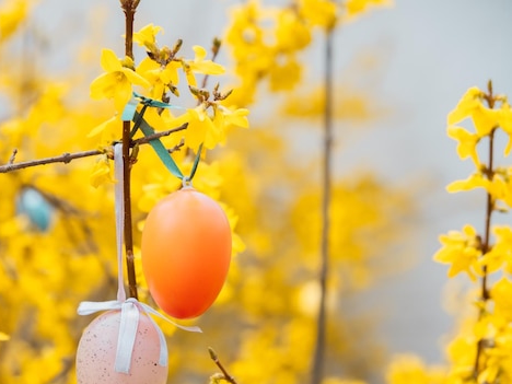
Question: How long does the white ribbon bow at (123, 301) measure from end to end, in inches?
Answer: Approximately 4 in

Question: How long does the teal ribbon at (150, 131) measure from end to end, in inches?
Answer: Approximately 2 in

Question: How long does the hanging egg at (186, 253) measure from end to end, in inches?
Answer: Approximately 2 in

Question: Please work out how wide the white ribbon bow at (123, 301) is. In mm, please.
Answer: Approximately 53 mm

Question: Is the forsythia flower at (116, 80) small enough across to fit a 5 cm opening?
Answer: Yes

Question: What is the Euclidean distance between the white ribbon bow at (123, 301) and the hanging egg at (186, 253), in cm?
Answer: Approximately 4 cm

